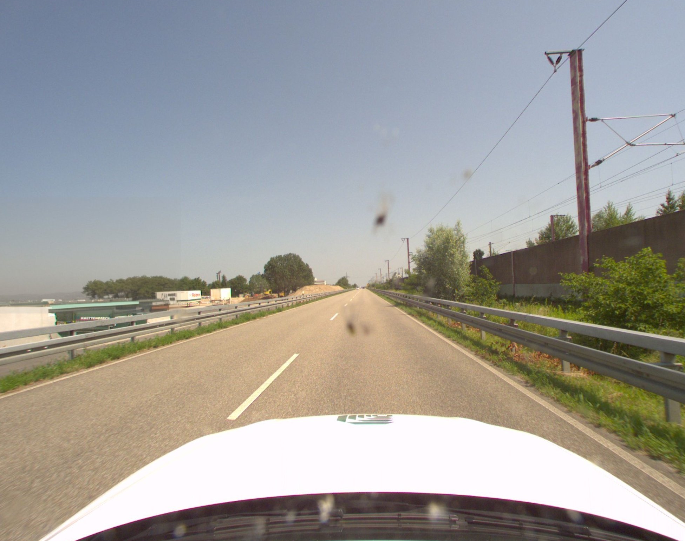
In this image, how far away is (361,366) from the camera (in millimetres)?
6459

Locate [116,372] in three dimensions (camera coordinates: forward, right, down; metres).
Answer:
(6.62, -4.26, 1.92)

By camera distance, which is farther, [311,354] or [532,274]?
[532,274]

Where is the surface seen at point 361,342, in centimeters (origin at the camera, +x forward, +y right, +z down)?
(914, 54, 195)

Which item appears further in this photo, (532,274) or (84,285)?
(84,285)

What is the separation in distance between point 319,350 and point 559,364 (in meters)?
5.00

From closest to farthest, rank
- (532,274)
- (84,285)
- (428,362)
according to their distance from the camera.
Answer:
1. (428,362)
2. (532,274)
3. (84,285)

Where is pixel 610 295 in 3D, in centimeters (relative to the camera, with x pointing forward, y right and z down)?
(737, 608, 55)

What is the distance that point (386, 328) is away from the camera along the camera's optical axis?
1196 cm

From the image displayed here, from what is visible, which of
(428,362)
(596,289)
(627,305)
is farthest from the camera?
(596,289)

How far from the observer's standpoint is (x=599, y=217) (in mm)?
55838

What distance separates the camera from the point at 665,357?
363cm

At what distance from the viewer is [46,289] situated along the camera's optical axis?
3055 centimetres

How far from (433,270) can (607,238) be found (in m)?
12.1

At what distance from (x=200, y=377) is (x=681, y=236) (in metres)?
14.3

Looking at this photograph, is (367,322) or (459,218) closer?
(367,322)

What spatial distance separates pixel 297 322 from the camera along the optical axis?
15.1m

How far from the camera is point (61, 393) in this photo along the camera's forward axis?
543 centimetres

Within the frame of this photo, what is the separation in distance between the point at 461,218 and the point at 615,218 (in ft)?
152

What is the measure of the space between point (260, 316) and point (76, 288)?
2557 centimetres

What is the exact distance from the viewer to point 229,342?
32.8 feet

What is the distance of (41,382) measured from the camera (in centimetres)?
609

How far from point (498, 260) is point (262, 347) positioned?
21.5m
